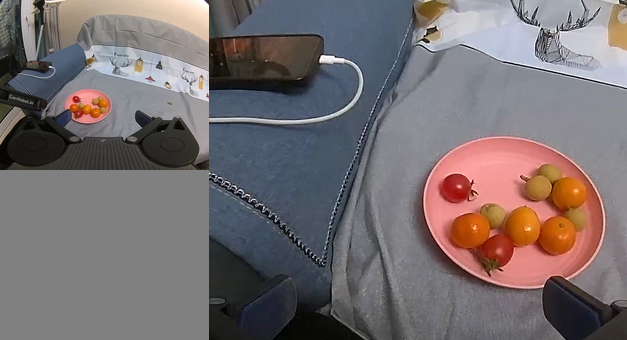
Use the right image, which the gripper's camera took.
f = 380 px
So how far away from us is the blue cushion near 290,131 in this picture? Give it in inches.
11.7 inches from the camera.
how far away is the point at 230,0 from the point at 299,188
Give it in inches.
27.1 inches
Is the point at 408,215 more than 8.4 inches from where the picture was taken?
Yes.
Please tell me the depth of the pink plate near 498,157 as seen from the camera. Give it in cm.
Around 44.7 centimetres.
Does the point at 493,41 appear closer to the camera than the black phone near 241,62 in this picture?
No.
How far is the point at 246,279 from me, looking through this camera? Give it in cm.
It's about 26.2 centimetres away.
